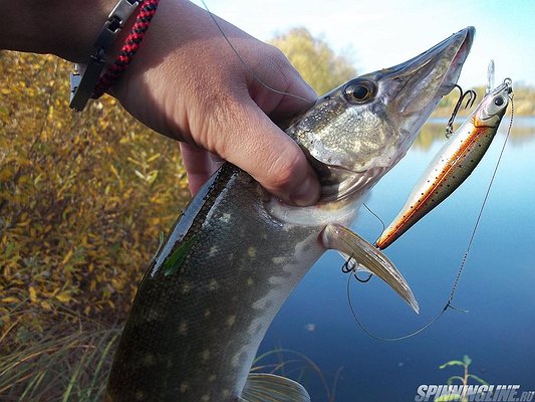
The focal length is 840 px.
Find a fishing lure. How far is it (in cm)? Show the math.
Location: (452, 163)
Edge pixels: (383, 247), (510, 80)
Span in pixels = sqrt((510 - 383)**2 + (247 - 80)**2) = 210 px
True span ~ 10.0 cm
Distance = focal length * true span / span in pixels = 840 * 10.0 / 210 = 40.0 cm
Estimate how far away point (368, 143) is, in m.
0.404
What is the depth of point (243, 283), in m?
0.417
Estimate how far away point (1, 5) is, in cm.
40.0
